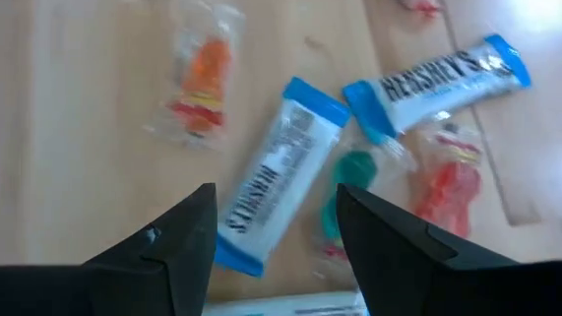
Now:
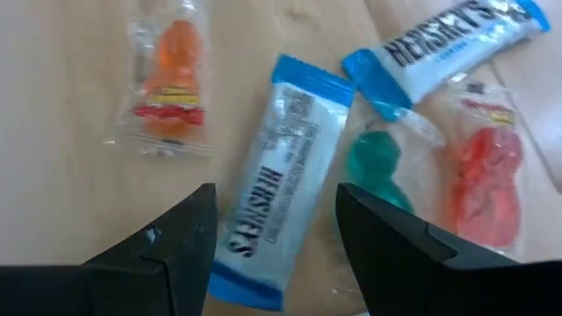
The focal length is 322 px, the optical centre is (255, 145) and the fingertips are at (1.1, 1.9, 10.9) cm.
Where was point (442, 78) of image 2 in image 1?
[423, 115]
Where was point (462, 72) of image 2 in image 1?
[444, 112]
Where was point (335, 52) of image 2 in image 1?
[339, 80]
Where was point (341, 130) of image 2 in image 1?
[332, 146]
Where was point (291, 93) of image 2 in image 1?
[297, 110]
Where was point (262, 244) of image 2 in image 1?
[254, 225]
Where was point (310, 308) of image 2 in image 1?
[284, 281]
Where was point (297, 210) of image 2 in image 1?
[286, 204]
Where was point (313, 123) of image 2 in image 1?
[310, 137]
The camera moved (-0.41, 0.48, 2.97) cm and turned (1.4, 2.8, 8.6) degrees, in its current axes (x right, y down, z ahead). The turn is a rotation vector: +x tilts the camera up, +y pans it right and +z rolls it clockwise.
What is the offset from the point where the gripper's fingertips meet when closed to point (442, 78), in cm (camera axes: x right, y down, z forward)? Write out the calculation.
Same point in image 1: (423, 115)
Lens distortion: small
With the camera's turn undone = (423, 115) rotated by (-1.4, -2.8, -8.6) degrees = (398, 101)
Parallax in x = 398 - 442 = -44 px
Pixels from centre = 398 - 255 = 143 px
Depth = (focal length * move right - pixels from centre * move ahead) / parallax = (322 * (-0.41) - 143 * 2.97) / (-44) = (-132.02 - 424.71) / (-44) = -556.73 / (-44) = 12.7 cm
Right of the camera = (x - centre x) * depth / focal length = (442 - 255) * 12.7 / 322 = 7.4 cm
Down from the camera = (y - centre y) * depth / focal length = (78 - 145) * 12.7 / 322 = -2.6 cm
Offset = (right, down, depth) - fingertips = (7.4, -2.6, 12.7) - (1.1, 1.9, 10.9) = (6.3, -4.5, 1.8) cm
Between the fingers? no
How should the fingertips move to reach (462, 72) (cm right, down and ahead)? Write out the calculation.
Same point in image 1: (444, 112)
Lens distortion: small
With the camera's turn undone = (444, 112) rotated by (-1.4, -2.8, -8.6) degrees = (417, 95)
Parallax in x = 417 - 462 = -45 px
Pixels from centre = 417 - 255 = 162 px
Depth = (focal length * move right - pixels from centre * move ahead) / parallax = (322 * (-0.41) - 162 * 2.97) / (-45) = (-132.02 - 481.14) / (-45) = -613.16 / (-45) = 13.6 cm
Right of the camera = (x - centre x) * depth / focal length = (462 - 255) * 13.6 / 322 = 8.7 cm
Down from the camera = (y - centre y) * depth / focal length = (72 - 145) * 13.6 / 322 = -3.1 cm
Offset = (right, down, depth) - fingertips = (8.7, -3.1, 13.6) - (1.1, 1.9, 10.9) = (7.6, -5.0, 2.7) cm
Between the fingers? no
